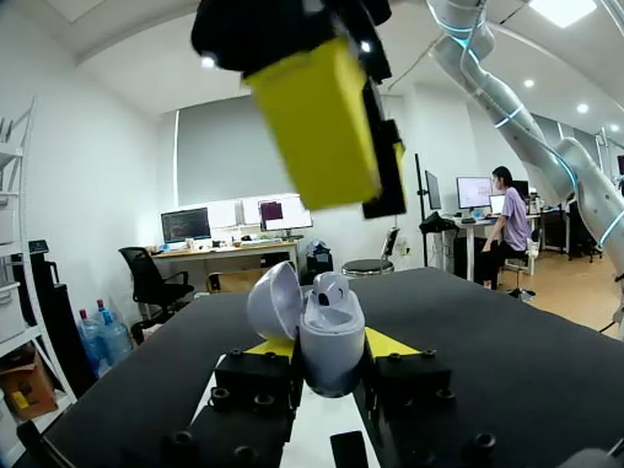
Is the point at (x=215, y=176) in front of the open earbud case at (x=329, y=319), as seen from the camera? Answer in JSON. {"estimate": false}
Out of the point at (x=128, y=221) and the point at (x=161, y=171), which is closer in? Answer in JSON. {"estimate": "point at (x=128, y=221)"}
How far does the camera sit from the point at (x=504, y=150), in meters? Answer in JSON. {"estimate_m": 2.83}
